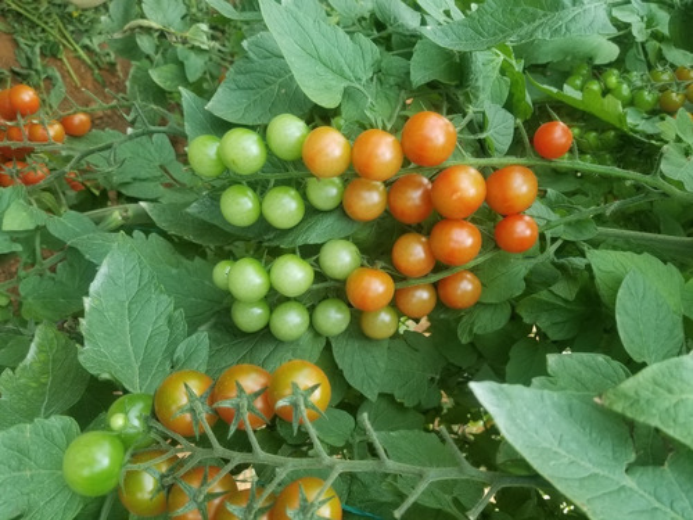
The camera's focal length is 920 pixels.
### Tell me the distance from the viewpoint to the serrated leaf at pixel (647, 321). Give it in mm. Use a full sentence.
The serrated leaf at pixel (647, 321) has a depth from the camera of 416 mm.

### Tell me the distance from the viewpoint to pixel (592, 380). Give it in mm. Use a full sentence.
Pixel (592, 380) has a depth from the camera of 384 mm.

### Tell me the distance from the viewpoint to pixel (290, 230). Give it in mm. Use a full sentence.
Pixel (290, 230) has a depth from the camera of 499 mm.

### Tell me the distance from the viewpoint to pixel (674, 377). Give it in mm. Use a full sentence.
Pixel (674, 377) has a depth from the camera of 338 mm.

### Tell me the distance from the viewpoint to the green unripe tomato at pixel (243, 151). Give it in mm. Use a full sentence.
The green unripe tomato at pixel (243, 151) has a depth from the camera of 463 mm.

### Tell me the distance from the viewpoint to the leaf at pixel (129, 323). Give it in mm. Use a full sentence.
The leaf at pixel (129, 323) has a depth from the camera of 429 mm.

